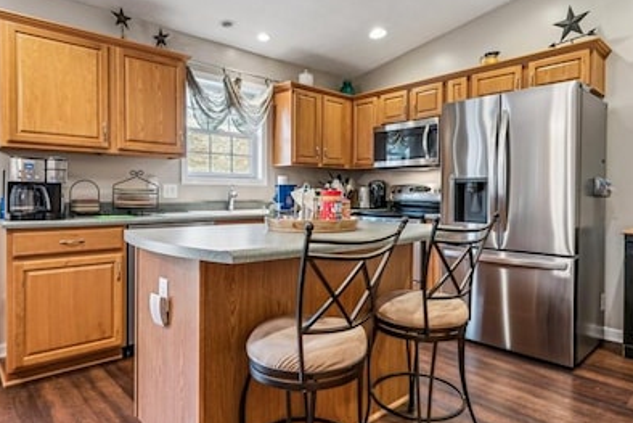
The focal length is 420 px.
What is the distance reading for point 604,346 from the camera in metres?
3.23

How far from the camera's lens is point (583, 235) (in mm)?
2890

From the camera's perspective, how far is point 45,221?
2.54m

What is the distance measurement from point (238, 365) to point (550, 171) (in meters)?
2.41

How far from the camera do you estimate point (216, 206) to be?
160 inches

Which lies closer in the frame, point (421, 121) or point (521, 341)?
point (521, 341)

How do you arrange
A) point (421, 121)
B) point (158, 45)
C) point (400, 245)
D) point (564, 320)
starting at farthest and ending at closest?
point (421, 121)
point (158, 45)
point (564, 320)
point (400, 245)

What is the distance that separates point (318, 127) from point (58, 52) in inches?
97.0

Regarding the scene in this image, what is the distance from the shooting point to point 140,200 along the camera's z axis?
339 cm

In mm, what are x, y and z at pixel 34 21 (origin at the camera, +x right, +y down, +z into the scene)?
(-1791, -1210, 2641)

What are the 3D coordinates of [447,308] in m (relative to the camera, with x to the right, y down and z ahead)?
(0.55, 0.40, 1.79)

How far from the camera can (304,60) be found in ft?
15.2

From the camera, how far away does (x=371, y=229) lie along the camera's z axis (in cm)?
206

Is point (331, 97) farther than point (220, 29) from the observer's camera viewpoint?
Yes

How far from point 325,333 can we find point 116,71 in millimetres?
2624

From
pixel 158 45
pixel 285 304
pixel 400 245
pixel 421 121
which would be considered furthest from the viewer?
pixel 421 121

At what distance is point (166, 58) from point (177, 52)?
26 cm

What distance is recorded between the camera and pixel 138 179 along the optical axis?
3511mm

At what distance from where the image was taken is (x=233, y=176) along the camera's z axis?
426cm

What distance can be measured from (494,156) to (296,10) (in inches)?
80.5

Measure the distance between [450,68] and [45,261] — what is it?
12.7 feet

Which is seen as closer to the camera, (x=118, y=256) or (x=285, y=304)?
(x=285, y=304)

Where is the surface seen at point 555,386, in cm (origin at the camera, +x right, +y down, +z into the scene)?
(141, 103, 255)
